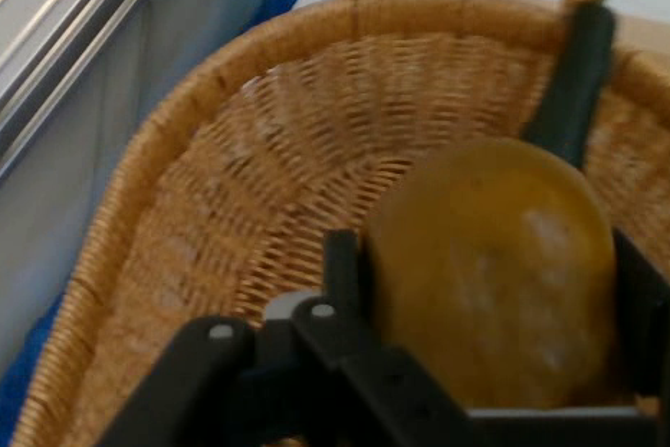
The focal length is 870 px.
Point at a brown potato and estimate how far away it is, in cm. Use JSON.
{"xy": [495, 270], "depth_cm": 15.3}
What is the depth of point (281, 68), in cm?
39.8
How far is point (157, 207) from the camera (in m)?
0.365
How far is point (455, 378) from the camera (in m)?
0.149
